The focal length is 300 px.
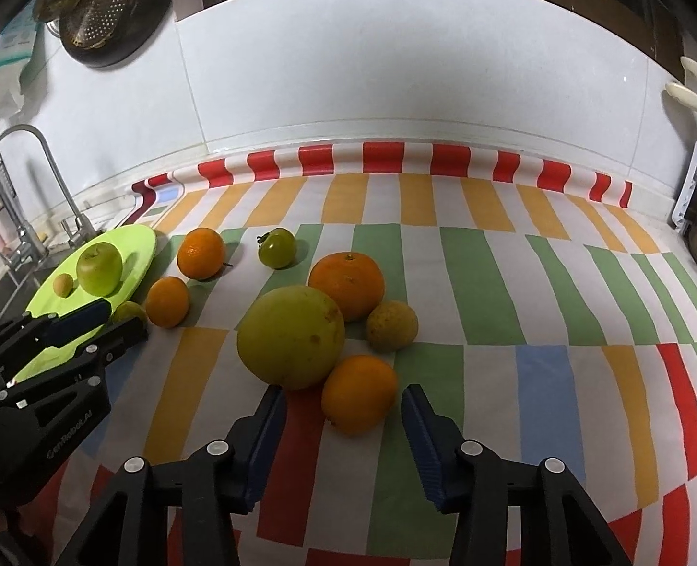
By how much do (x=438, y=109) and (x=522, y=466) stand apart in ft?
1.089

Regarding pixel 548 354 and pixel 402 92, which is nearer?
pixel 548 354

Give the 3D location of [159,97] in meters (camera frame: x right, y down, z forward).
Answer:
(-0.247, -0.256, 0.276)

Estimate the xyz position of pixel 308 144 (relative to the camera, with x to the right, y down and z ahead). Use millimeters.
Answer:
(-45, -159, 308)

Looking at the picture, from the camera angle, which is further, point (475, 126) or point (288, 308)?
point (475, 126)

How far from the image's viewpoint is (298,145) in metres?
0.308

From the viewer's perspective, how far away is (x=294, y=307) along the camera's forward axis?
12.0cm

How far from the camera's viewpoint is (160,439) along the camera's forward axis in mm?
120

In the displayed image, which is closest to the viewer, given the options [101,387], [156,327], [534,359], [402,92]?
[101,387]

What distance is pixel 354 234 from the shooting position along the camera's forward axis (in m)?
0.234

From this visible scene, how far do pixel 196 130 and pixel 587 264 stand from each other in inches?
18.11

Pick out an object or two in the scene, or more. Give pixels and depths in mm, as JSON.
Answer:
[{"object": "brownish fruit", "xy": [391, 325], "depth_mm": 142}, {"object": "small orange", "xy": [360, 394], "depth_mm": 112}, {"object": "big yellow-green fruit", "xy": [291, 343], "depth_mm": 115}, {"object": "striped cloth", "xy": [507, 289], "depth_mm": 180}]

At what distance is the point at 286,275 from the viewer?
0.206 meters

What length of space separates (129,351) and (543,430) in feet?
0.859

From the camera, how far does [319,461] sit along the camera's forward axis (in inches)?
4.45

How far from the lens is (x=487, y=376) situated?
13.6 centimetres

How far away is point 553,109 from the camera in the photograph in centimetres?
24.1

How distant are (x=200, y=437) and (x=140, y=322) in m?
0.086
